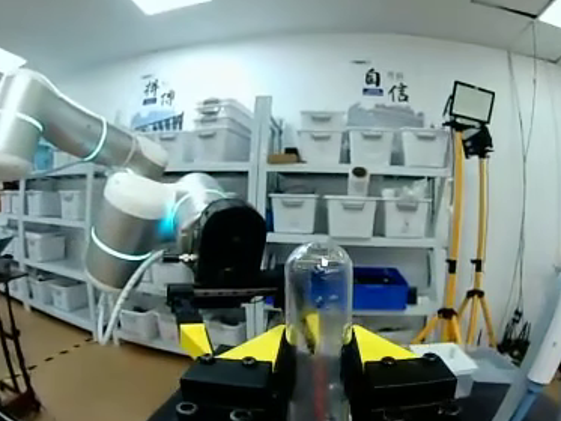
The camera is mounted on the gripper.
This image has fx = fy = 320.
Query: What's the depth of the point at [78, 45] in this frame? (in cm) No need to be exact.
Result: Roughly 245 cm
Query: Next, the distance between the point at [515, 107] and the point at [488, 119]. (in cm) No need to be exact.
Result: Roughly 103 cm
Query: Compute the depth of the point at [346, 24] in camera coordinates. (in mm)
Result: Roughly 2249 mm
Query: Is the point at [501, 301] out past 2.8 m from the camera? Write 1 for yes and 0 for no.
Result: 0
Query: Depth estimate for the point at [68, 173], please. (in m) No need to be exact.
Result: Roughly 2.29 m
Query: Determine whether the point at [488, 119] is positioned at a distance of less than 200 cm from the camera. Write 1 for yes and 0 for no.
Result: 1
